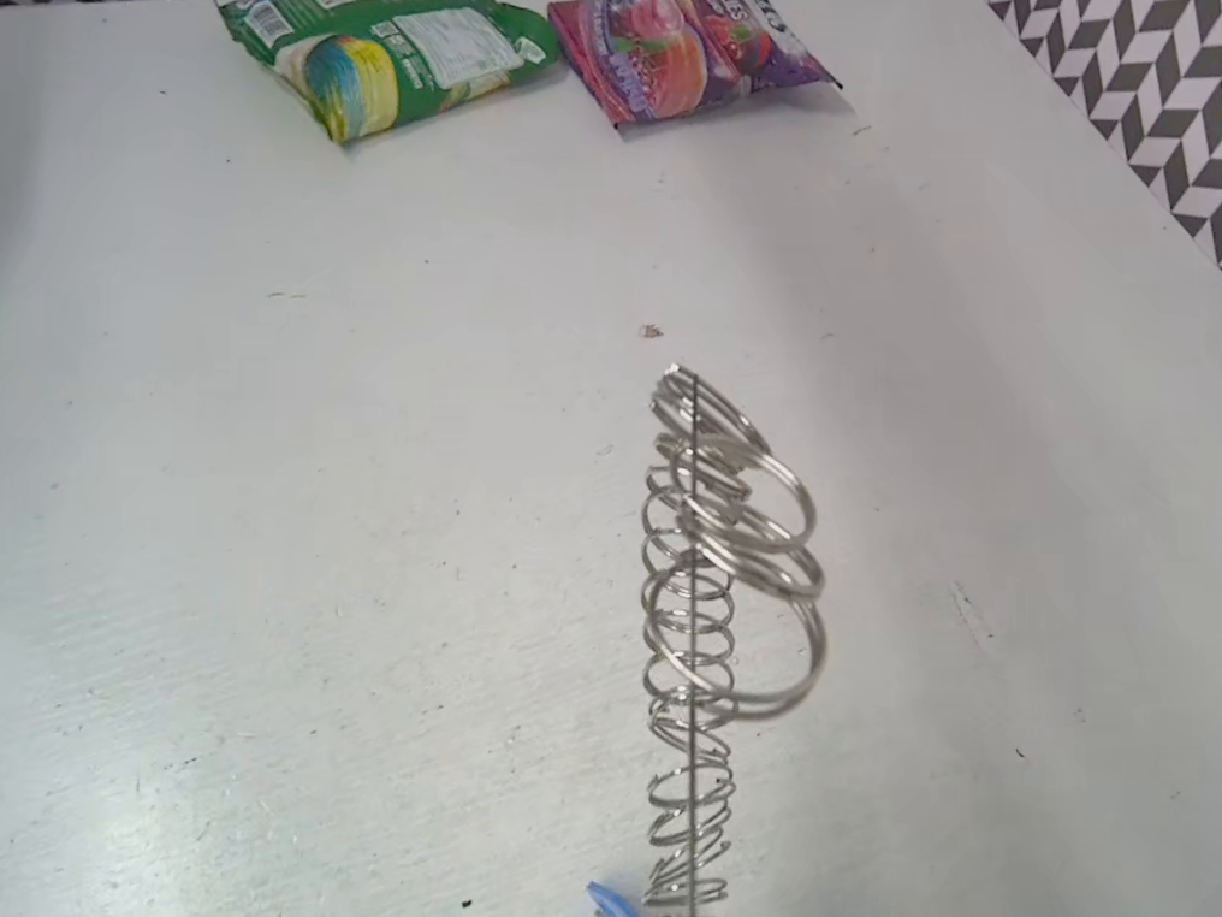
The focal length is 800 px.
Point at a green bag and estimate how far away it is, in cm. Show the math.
Position in the image: (386, 42)
Endpoints: (277, 72), (543, 15)
Apparent size = sqrt((543 - 277)^2 + (72 - 15)^2) = 272 px
Physical size ≈ 16.5 cm
Distance = focal length * physical size / apparent size = 800 * 16.5 / 272 = 48.5 cm
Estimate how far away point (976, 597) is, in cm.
36.1
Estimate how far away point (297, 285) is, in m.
0.399
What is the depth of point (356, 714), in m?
0.297
